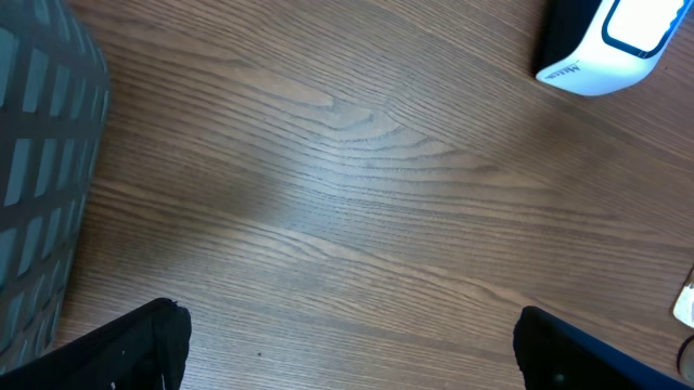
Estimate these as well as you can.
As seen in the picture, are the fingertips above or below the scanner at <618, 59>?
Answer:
below
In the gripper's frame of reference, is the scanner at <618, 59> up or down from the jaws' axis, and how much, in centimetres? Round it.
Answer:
up 5
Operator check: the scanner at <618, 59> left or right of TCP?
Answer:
right
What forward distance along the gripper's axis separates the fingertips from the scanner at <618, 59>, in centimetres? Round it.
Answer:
26
